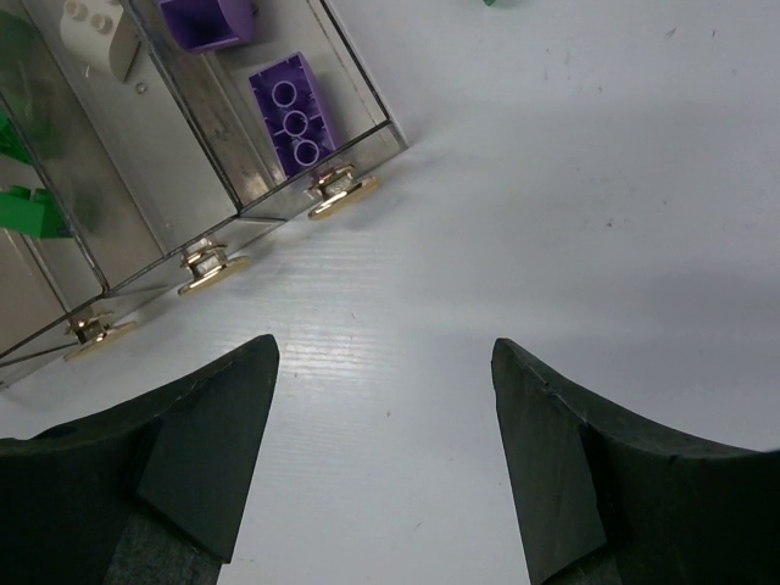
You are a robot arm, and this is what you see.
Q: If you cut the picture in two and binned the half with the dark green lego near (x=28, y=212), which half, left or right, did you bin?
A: left
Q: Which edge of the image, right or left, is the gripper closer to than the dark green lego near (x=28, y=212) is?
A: right
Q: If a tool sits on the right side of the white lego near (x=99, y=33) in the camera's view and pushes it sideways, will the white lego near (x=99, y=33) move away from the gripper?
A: yes
